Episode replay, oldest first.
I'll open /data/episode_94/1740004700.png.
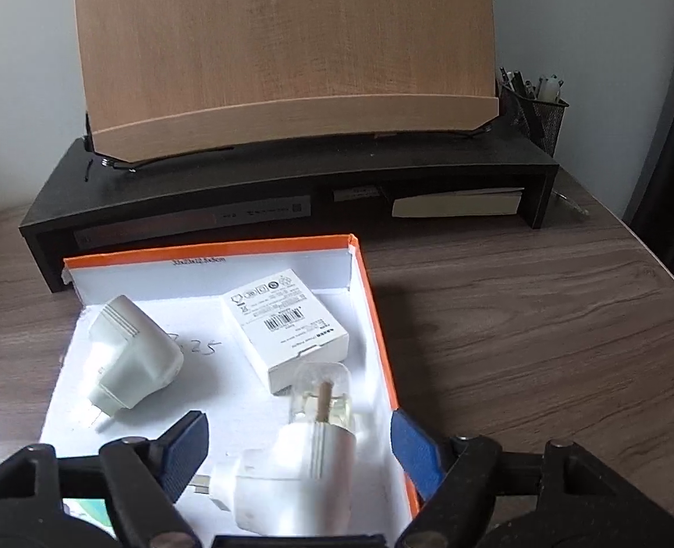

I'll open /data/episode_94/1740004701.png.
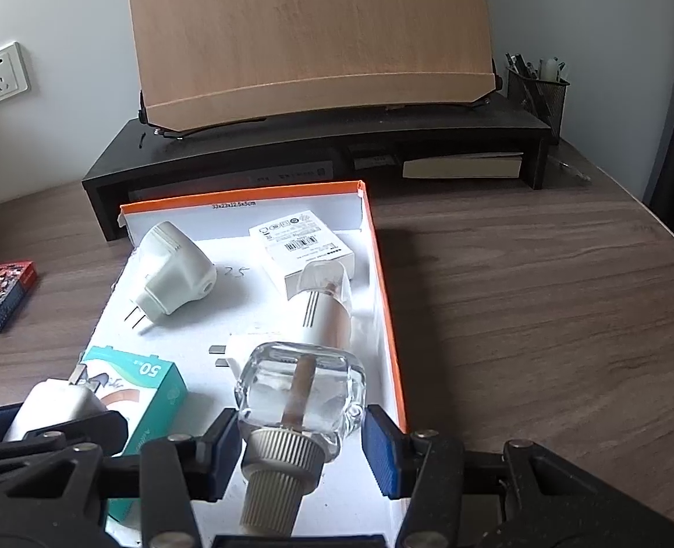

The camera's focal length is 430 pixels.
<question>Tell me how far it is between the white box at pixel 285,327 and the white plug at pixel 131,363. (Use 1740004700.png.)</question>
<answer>around 100 millimeters</answer>
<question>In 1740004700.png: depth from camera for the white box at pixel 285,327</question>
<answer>around 275 millimeters</answer>
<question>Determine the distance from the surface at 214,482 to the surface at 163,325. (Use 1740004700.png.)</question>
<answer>around 156 millimeters</answer>
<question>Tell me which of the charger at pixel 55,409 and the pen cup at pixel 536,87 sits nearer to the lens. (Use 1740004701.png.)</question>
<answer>the charger</answer>
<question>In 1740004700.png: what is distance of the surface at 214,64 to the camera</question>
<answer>around 337 millimeters</answer>
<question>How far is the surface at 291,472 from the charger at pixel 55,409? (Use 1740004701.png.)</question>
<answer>around 107 millimeters</answer>
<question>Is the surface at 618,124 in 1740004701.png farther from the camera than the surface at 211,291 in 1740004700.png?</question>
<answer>yep</answer>
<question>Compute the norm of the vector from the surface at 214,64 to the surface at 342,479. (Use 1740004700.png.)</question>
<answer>around 336 millimeters</answer>
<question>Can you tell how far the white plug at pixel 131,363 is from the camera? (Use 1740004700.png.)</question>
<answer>around 232 millimeters</answer>
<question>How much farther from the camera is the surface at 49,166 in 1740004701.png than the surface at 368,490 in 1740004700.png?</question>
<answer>344 millimeters</answer>
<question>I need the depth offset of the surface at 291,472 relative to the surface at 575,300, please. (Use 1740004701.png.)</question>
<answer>around -203 millimeters</answer>
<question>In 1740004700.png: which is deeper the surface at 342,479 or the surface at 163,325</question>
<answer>the surface at 163,325</answer>
